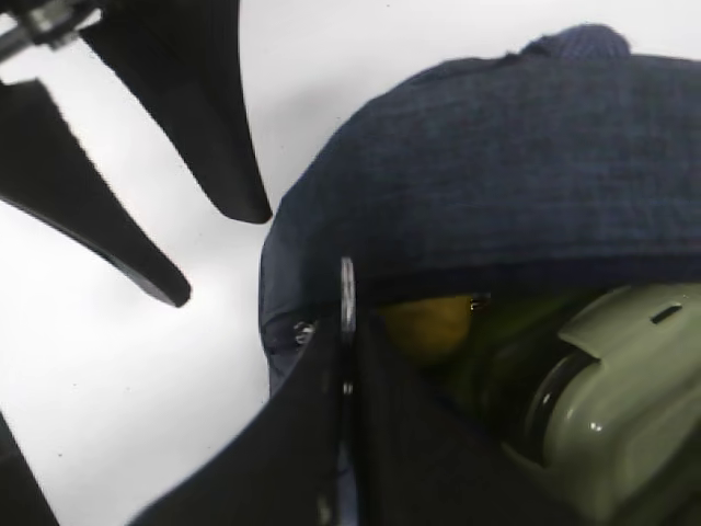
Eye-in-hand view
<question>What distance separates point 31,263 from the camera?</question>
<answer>Depth: 28.0cm.</answer>
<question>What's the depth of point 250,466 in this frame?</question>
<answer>That's 6.7cm.</answer>
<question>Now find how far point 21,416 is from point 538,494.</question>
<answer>Around 27.0cm.</answer>
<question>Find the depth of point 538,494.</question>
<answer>6.1cm from the camera.</answer>
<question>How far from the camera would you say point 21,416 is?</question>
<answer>Approximately 25.7cm.</answer>
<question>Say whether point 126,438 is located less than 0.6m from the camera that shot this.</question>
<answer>Yes.</answer>
